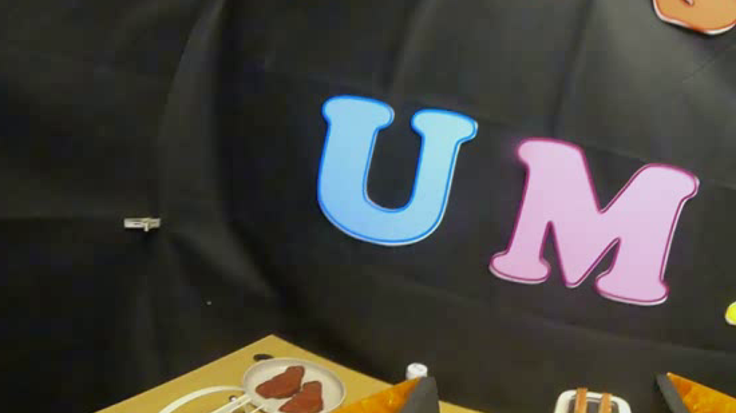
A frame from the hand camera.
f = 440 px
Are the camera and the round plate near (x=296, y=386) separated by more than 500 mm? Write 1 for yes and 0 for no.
1
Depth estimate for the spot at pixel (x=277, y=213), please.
985 mm
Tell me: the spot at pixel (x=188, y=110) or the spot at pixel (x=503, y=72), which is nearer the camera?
the spot at pixel (x=503, y=72)
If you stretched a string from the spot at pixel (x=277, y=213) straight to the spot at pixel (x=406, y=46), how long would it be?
489 mm
